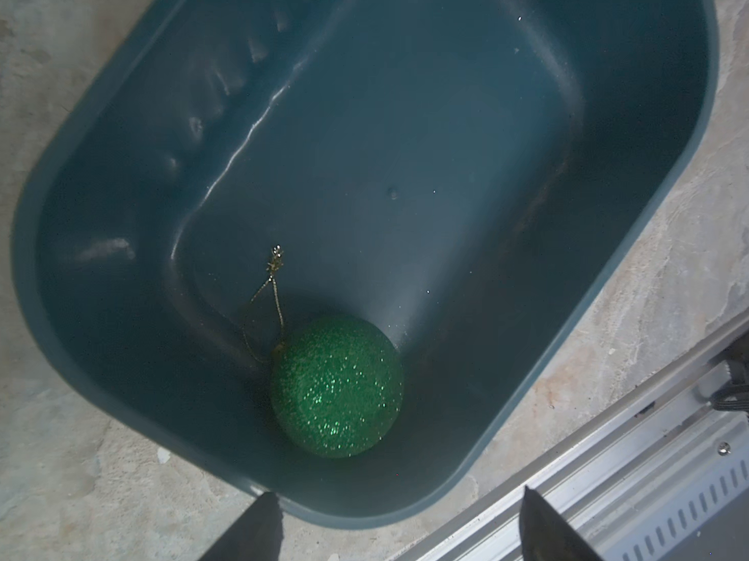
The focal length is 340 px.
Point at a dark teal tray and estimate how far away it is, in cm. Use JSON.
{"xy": [455, 140], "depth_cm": 17.9}
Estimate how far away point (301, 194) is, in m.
0.164
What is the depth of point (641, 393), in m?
0.243
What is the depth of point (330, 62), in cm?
15.6
